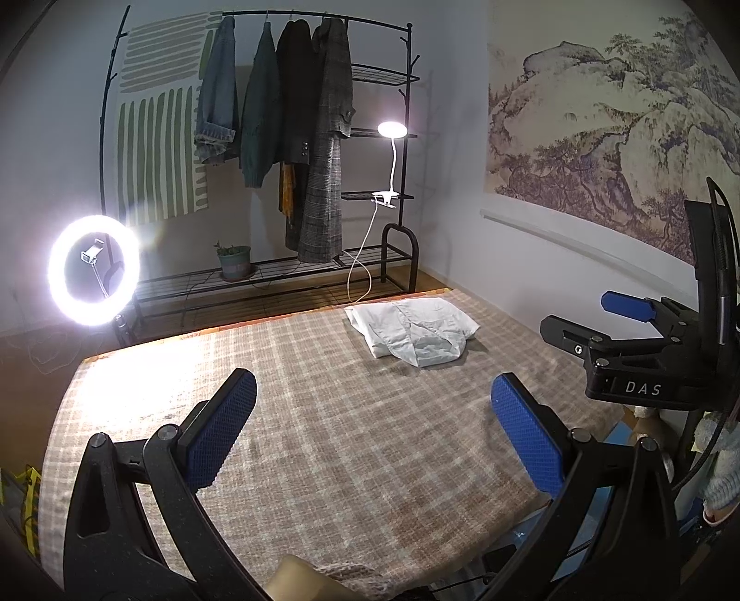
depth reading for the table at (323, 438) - 37 centimeters
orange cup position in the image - orange cup not visible
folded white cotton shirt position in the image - (413, 331)
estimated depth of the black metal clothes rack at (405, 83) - 106 centimeters
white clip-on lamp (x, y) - (392, 129)
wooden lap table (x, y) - not in view
